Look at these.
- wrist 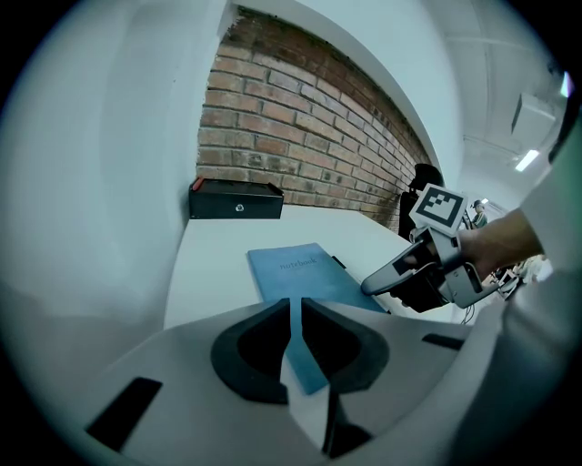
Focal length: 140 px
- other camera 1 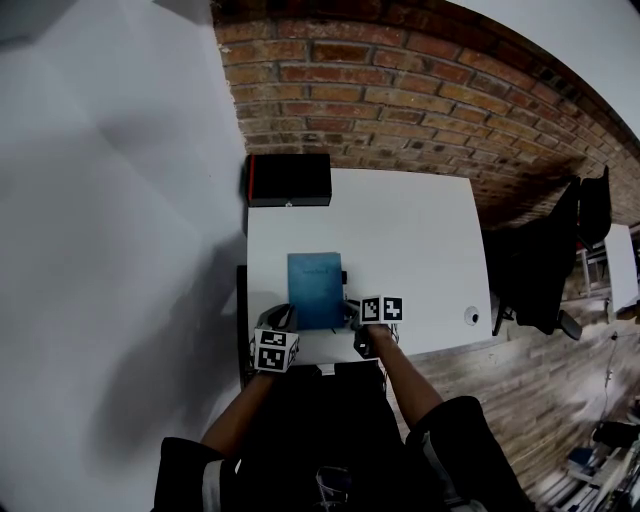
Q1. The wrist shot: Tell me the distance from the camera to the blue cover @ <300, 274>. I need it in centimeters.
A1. 20.9

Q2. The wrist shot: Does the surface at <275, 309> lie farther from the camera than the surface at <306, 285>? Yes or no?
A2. no

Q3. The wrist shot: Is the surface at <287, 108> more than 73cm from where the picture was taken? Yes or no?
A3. no

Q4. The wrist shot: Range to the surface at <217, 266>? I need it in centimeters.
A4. 19.6

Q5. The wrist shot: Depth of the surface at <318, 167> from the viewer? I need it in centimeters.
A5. 54.3

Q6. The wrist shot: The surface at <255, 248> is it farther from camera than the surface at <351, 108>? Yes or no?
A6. no

